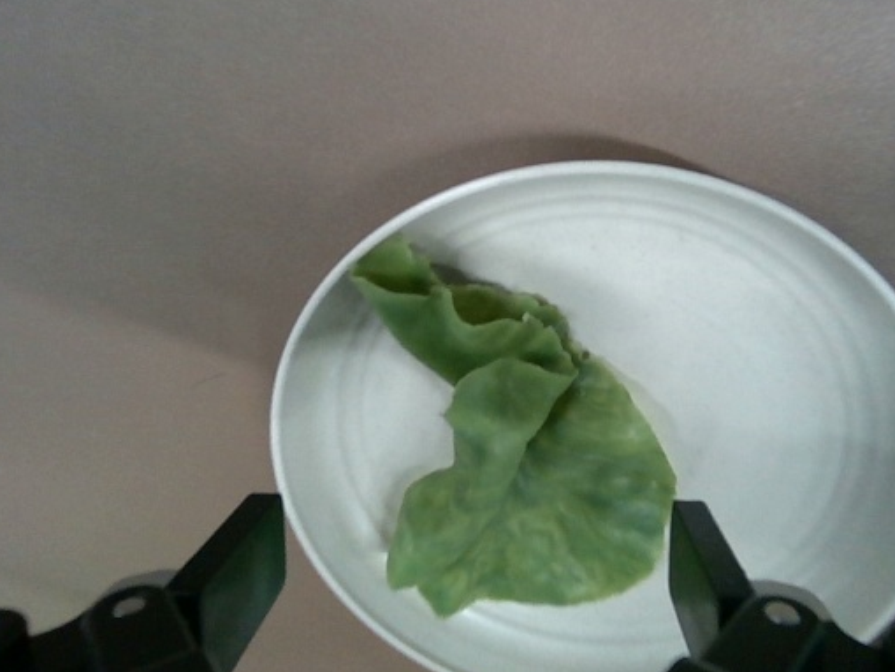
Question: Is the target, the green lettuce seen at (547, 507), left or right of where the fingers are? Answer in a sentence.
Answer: Relative to the end effector, the green lettuce seen at (547, 507) falls on the right.

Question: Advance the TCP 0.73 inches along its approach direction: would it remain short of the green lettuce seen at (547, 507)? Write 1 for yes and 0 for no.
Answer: 1

